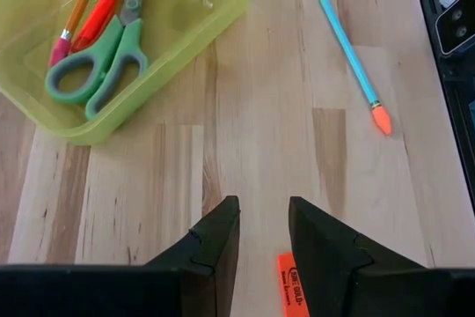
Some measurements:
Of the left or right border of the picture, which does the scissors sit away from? right
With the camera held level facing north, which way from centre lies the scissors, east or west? west
